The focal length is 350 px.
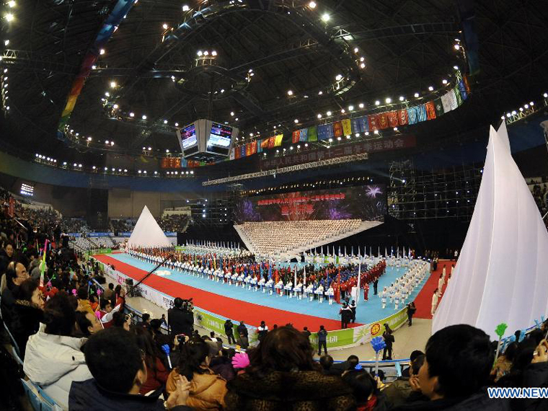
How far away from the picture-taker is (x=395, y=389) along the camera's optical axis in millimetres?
2404

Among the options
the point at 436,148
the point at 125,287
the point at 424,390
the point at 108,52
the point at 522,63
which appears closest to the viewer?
the point at 424,390

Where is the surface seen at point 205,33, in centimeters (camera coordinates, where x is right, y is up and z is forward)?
(-592, 1485, 3022)

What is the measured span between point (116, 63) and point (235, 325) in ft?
95.0

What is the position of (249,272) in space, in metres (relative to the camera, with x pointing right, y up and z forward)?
(-1.57, -4.25, 22.16)

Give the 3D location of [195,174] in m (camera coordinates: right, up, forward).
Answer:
(-13.99, 5.62, 62.83)

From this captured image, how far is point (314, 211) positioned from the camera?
39.9m

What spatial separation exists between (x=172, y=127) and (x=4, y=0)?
32564 mm

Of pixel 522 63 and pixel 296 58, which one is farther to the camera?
pixel 296 58

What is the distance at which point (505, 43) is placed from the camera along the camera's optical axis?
76.3 feet

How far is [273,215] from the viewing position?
44279 millimetres

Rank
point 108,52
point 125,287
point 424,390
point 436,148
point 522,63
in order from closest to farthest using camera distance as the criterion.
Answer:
point 424,390, point 125,287, point 522,63, point 108,52, point 436,148

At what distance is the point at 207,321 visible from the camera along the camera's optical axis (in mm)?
13074

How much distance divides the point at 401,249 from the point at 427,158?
13.0m

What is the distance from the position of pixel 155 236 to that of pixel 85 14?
78.0 feet

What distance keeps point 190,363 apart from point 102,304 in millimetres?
5952

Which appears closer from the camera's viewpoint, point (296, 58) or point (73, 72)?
point (73, 72)

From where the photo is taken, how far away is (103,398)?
70.7 inches

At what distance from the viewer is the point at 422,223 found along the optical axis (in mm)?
32390

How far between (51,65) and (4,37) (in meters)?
7.96

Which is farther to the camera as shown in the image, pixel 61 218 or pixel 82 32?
pixel 61 218

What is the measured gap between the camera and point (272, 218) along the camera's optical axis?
44282 millimetres

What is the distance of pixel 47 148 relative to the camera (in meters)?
45.4
